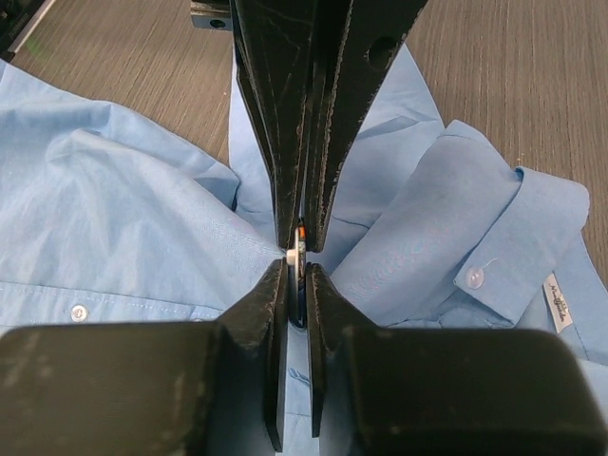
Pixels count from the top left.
Question: Can you estimate how far the point at column 321, row 121 is from the bench at pixel column 533, row 76 in inches? No need to be exact. Don't use digits.
Answer: Twelve inches

Question: Relative to the camera, is the point at column 228, row 212 farther off than the bench at pixel column 533, row 76? (Y/N)
Answer: N

Question: Does the point at column 104, row 192 fall at a range of less than 20 inches from the camera? (Y/N)
Answer: Y

Question: I'd like the distance from the camera to the point at column 276, row 370. Use inches. No need to be exact. Don't use digits.
Answer: Four inches

Question: When you look at this picture and think about how far things are from the camera, which would you say is nearer, the point at column 365, row 247 or the point at column 321, row 121?
Answer: The point at column 321, row 121

Question: Compute the depth of the point at column 380, row 36 in camera coordinates. Use inches. No need to be exact. Don't use digits.
Answer: Four inches

